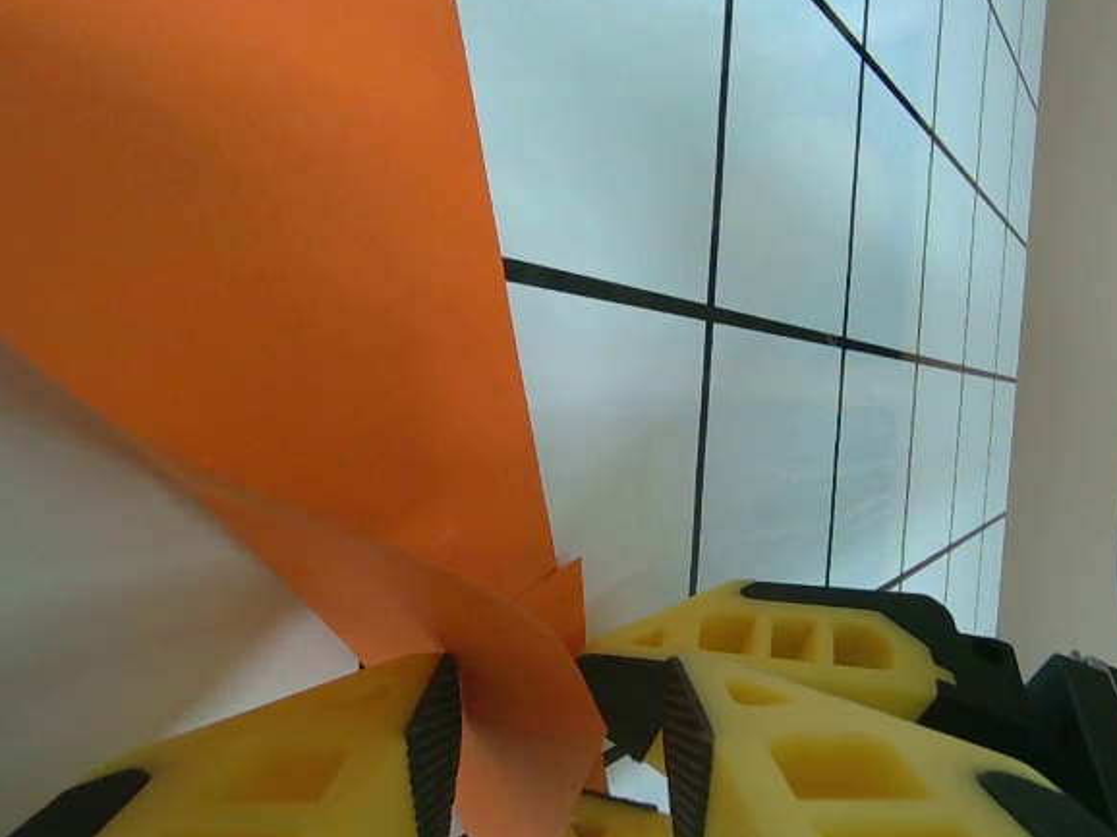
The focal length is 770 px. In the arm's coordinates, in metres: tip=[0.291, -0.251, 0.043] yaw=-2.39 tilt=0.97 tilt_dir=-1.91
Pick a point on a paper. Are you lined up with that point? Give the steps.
Paper: pixel (246, 271)
Spot straight below the gripper: (562, 689)
Error right in the image ≈ -0.022 m
Error up in the image ≈ 0.052 m
Image right, in the arm's axes = (cos(yaw), sin(yaw)) = (cos(-2.39), sin(-2.39)) = (-0.731, -0.683)
Image up, in the arm's axes = (-sin(yaw), cos(yaw)) = (0.683, -0.731)
Move = error right × image right + error up × image up = -0.022 × (-0.731, -0.683) + 0.052 × (0.683, -0.731) = (0.052, -0.023) m
Target = tip + move = (0.291, -0.251) + (0.052, -0.023) = (0.343, -0.274) m
Length of the move = √(0.052² + (-0.023)²) = 0.057 m
Lined up (within 0.02 m)? 0.057 ≥ 0.02, so no
